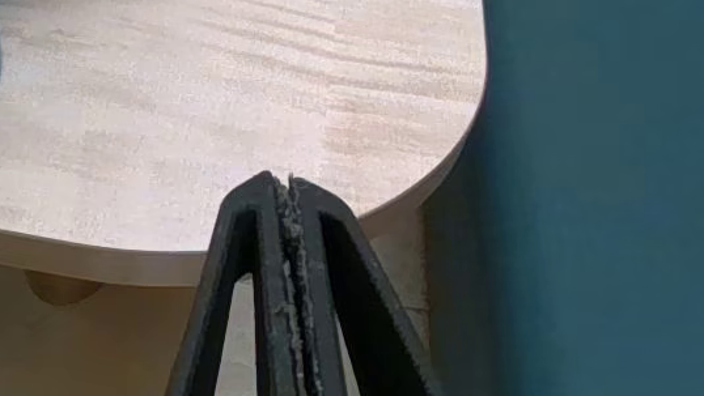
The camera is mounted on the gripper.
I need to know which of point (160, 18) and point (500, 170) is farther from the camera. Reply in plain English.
Point (500, 170) is further away.
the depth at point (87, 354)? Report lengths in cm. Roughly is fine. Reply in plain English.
It's 103 cm away.
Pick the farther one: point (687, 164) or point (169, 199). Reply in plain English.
Point (687, 164) is more distant.
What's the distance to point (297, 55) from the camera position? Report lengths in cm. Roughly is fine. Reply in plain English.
About 37 cm.
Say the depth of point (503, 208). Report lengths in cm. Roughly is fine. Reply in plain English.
Somewhere near 78 cm.
